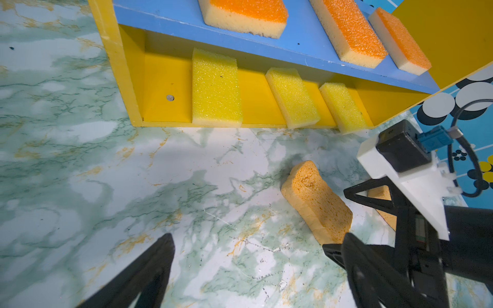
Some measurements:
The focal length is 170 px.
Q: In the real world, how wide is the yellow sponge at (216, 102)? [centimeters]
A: About 6.9cm, judging by the image.
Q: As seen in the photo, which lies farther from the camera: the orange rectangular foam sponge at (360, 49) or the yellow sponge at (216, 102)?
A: The yellow sponge is farther.
